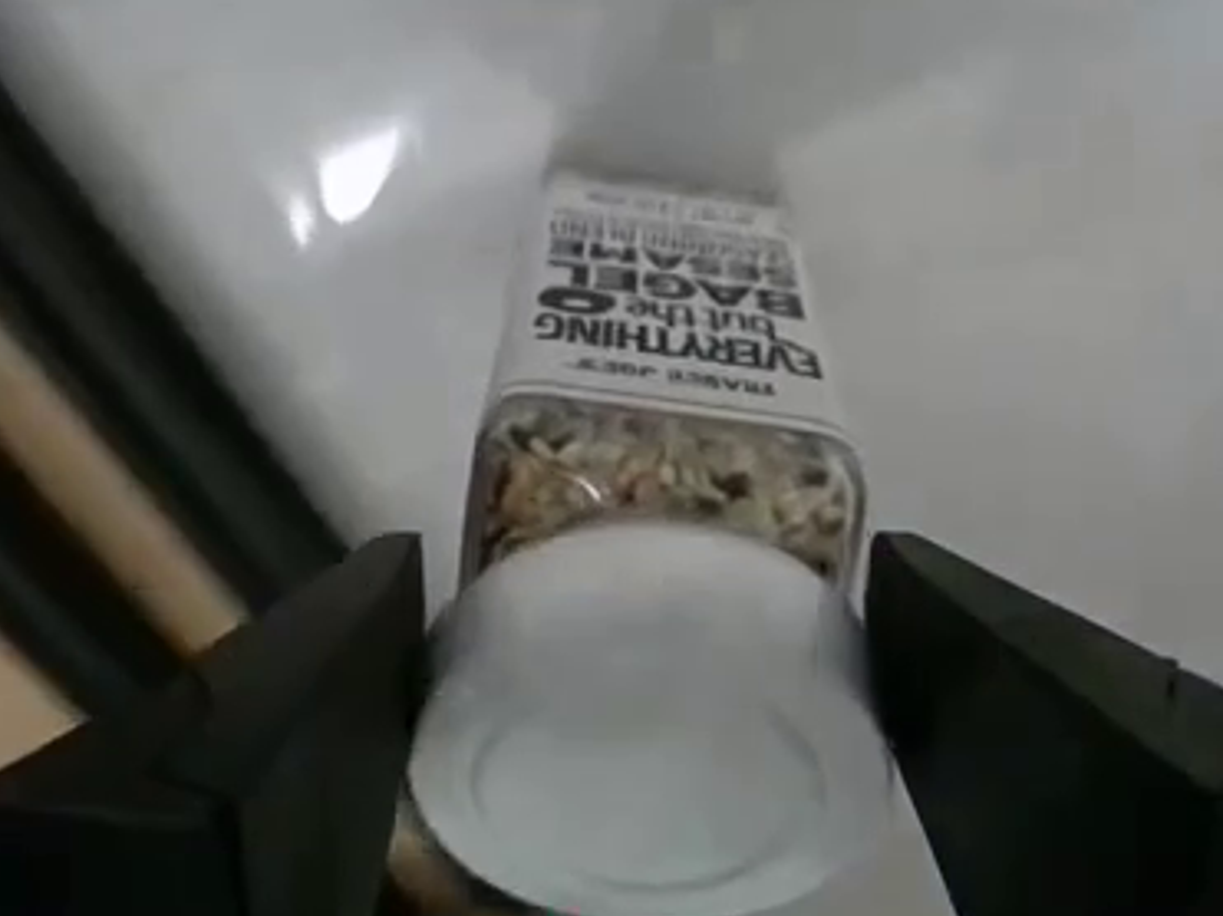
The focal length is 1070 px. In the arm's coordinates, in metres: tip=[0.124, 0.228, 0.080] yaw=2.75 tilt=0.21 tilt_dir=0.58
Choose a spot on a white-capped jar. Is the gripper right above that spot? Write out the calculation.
White-capped jar: pixel (660, 607)
Going straight down, the gripper lands at: (659, 587)
Gap right in the image ≈ 0.001 m
Gap up in the image ≈ 0.011 m
Image right, in the arm's axes = (cos(yaw), sin(yaw)) = (cos(2.75), sin(2.75)) = (-0.924, 0.382)
Image up, in the arm's axes = (-sin(yaw), cos(yaw)) = (-0.382, -0.924)
Move = gap right × image right + gap up × image up = 0.001 × (-0.924, 0.382) + 0.011 × (-0.382, -0.924) = (-0.005, -0.010) m
New position = tip + move = (0.124, 0.228) + (-0.005, -0.010) = (0.119, 0.218) m
Length of the move = √((-0.005)² + (-0.010)²) = 0.011 m
Lined up (within 0.02 m)? 0.011 < 0.02, so yes
